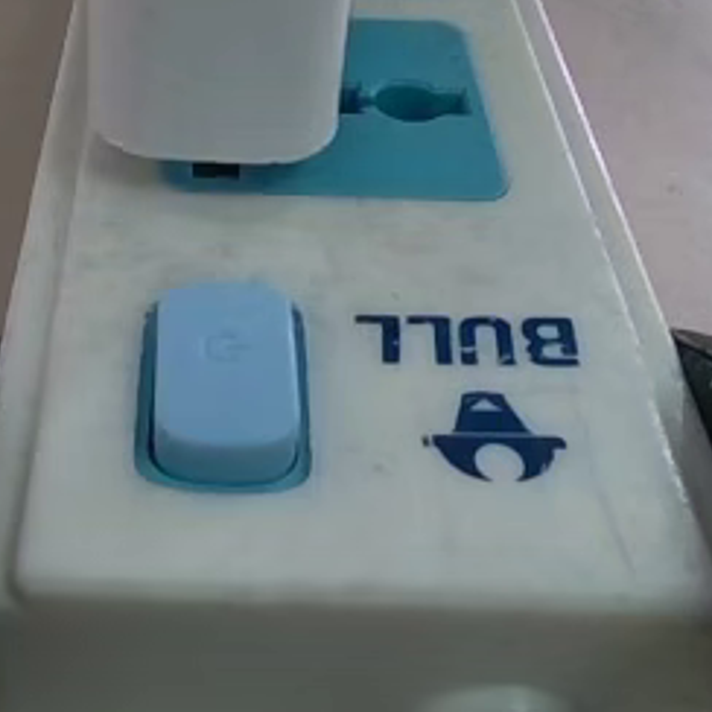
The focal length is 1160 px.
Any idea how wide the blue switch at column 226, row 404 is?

0.012 m

